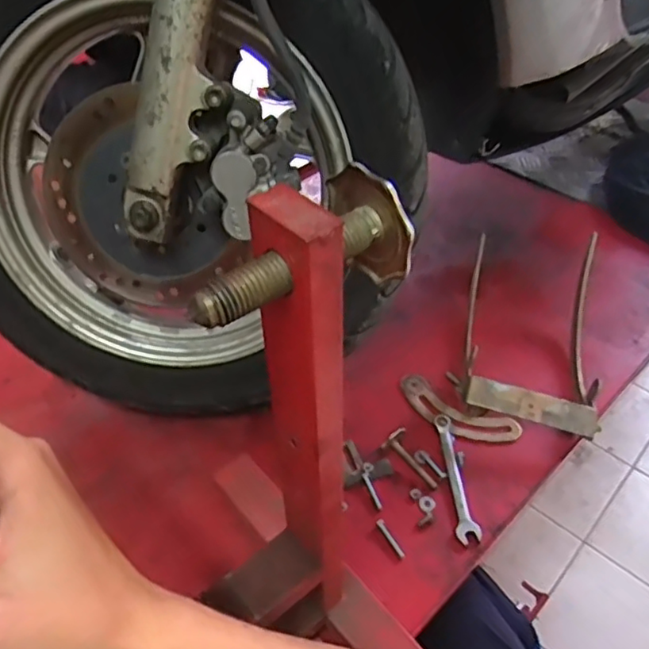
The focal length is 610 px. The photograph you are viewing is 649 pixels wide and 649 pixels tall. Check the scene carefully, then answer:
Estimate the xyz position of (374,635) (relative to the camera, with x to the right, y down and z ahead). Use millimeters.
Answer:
(38, 232, 458)

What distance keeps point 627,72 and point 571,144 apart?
1.535 ft

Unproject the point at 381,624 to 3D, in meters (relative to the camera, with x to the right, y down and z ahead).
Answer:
(0.043, 0.227, 0.463)

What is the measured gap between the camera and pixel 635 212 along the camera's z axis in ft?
2.909

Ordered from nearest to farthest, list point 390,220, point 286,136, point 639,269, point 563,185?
point 390,220, point 286,136, point 639,269, point 563,185

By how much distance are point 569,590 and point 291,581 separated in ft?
2.584

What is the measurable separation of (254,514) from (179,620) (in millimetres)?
287

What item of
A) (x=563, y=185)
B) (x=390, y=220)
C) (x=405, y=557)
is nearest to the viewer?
(x=390, y=220)

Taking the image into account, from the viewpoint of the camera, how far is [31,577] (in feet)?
0.691

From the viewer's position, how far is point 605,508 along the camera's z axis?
1116mm

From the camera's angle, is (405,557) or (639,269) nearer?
(405,557)

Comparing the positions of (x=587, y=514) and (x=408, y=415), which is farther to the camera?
(x=587, y=514)

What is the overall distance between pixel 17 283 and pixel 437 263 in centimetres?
51.0

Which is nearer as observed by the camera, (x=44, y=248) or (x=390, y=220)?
(x=390, y=220)

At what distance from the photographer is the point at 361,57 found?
480mm

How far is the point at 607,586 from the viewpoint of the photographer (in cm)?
102.4

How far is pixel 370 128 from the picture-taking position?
1.622ft

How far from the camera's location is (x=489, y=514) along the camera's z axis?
0.568 meters

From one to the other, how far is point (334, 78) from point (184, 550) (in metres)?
0.424

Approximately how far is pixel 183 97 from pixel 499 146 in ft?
1.315

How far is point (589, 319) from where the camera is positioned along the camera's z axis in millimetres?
741

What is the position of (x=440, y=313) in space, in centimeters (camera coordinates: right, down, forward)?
(14.8, -1.4, 78.0)

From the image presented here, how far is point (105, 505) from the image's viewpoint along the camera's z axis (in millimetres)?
586
